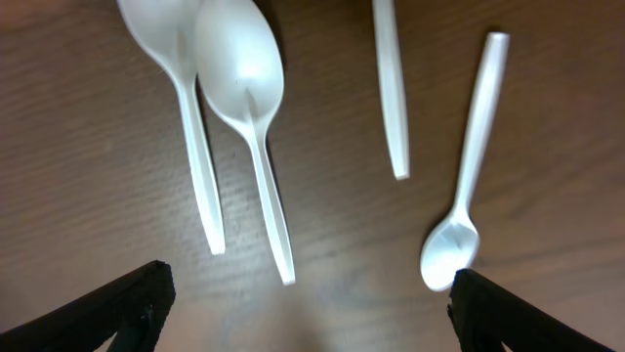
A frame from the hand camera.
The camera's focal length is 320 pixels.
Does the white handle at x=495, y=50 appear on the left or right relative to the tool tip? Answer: Right, judging by the image.
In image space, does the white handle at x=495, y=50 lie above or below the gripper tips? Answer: The white handle at x=495, y=50 appears above the gripper tips in the 2D image.
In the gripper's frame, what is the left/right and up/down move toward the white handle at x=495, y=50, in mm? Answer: It's 94mm to the right and 62mm up.
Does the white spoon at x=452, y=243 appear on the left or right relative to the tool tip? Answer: Right, judging by the image.
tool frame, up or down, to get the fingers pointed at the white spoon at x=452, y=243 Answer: Shift down.
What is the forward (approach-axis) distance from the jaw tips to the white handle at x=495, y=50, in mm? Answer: 101mm or so.
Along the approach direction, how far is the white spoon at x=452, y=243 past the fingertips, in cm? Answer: The white spoon at x=452, y=243 is 9.9cm ahead.
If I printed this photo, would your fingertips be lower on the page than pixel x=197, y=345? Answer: No.
